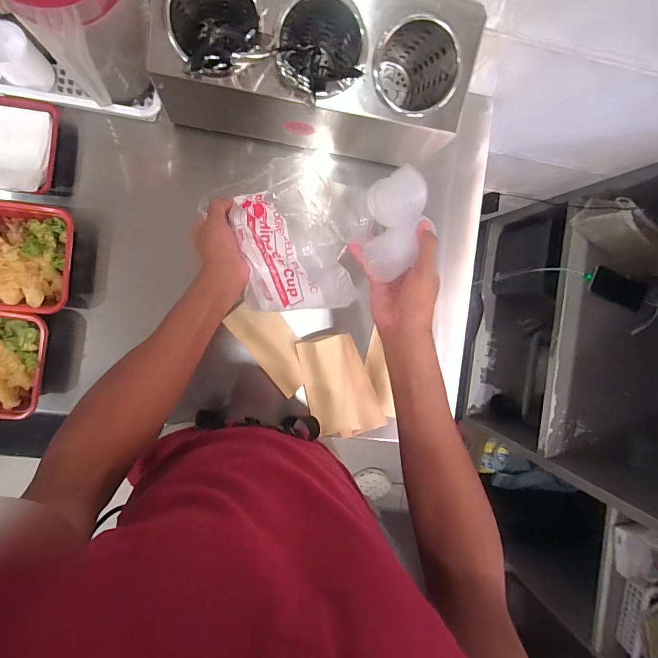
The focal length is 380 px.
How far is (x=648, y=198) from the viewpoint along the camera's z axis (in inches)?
38.28

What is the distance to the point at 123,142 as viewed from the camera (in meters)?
0.57

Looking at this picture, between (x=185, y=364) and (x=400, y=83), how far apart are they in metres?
0.52

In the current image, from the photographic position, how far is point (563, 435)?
1059 mm

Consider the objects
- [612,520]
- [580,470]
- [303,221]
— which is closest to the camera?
[303,221]

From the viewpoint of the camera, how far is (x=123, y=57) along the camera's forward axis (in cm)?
45.0

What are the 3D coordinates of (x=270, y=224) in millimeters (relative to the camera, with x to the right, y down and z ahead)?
(-72, -127, 445)

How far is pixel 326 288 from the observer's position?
460 millimetres

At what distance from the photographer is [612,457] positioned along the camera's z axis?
118.0 cm

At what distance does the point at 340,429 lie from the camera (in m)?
0.61

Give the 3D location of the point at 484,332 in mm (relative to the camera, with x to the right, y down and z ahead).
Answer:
(548, 6, 1393)

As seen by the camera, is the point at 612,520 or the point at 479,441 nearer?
the point at 612,520

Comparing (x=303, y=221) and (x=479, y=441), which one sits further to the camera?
(x=479, y=441)

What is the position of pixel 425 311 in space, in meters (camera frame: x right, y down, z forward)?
(0.100, -0.020, 0.405)

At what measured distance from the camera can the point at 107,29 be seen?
410 millimetres

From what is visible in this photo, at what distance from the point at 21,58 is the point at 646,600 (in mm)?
1411

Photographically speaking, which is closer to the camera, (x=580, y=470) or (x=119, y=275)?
(x=119, y=275)

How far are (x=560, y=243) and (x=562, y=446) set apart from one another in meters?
0.54

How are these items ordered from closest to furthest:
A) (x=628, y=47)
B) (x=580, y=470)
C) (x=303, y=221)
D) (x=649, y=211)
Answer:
(x=303, y=221) < (x=628, y=47) < (x=649, y=211) < (x=580, y=470)

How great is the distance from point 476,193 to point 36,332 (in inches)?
26.50

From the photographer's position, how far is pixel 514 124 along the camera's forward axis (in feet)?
2.28

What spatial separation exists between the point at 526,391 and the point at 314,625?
1281 millimetres

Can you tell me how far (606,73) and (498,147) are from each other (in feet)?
0.65
